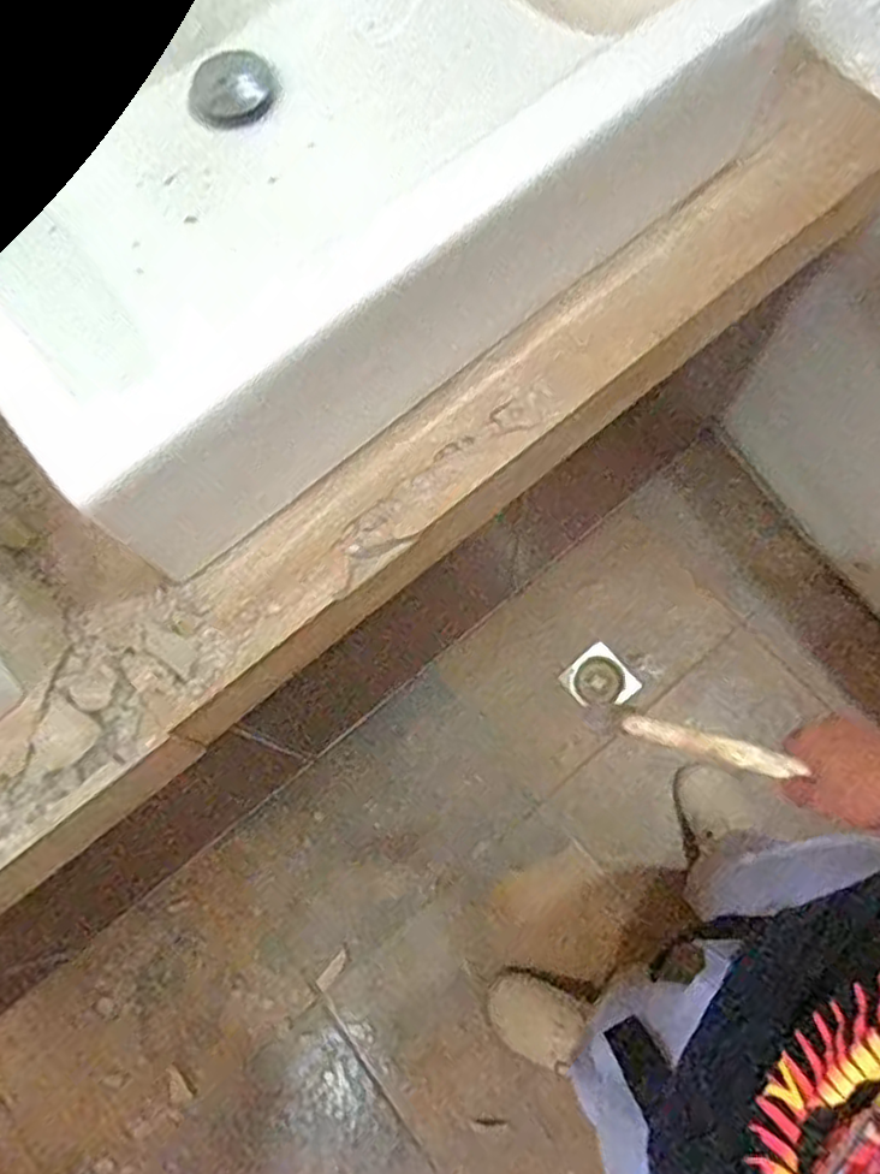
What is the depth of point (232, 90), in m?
0.65
